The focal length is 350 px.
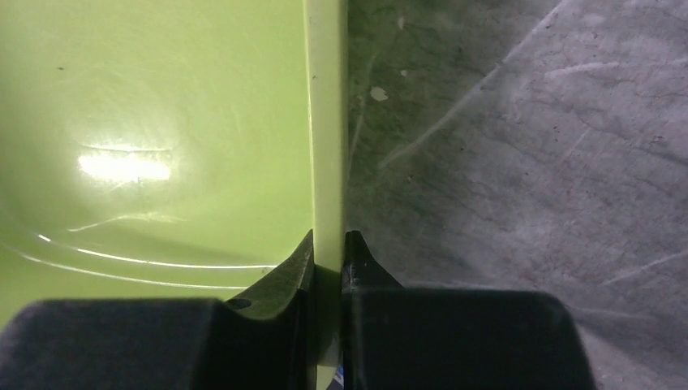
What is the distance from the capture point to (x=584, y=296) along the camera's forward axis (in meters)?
0.122

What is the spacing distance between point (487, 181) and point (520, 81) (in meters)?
0.037

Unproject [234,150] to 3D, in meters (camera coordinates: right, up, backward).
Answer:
(-0.057, 0.021, -0.172)

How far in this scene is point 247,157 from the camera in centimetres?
17.2

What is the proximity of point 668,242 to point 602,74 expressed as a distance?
2.05 inches

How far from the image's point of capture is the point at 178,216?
19.4 centimetres

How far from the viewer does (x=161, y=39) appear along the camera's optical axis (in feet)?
0.514

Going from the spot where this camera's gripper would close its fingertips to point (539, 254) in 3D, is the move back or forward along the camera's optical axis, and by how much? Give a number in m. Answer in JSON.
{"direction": "back", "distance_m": 0.022}

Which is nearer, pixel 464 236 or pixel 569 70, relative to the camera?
pixel 569 70

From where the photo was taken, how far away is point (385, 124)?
0.493ft

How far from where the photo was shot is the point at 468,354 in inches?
1.19

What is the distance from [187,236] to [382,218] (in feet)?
0.367

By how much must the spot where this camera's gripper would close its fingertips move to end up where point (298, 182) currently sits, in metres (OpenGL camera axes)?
(-0.020, 0.024, -0.024)

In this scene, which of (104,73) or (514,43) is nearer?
(514,43)

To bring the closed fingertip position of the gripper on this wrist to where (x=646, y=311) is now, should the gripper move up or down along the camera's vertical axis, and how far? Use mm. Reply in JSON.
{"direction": "down", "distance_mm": 19}

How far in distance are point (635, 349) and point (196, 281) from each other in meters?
0.198

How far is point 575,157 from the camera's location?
4.25 inches

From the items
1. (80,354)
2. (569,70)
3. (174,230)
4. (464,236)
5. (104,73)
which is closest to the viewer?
(80,354)

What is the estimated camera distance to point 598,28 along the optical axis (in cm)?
9.3

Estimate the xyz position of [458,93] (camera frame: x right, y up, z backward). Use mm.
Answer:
(38, 35, -124)

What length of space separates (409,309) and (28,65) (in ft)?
0.759

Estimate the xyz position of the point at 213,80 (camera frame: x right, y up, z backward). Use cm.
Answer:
(-6.2, 5.2, -16.0)

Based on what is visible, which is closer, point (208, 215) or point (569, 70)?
point (569, 70)

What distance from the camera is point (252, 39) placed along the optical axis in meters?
0.149

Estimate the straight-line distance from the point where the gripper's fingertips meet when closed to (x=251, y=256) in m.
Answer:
0.070

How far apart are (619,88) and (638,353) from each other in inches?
3.48

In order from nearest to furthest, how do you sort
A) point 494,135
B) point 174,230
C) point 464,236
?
point 494,135
point 464,236
point 174,230
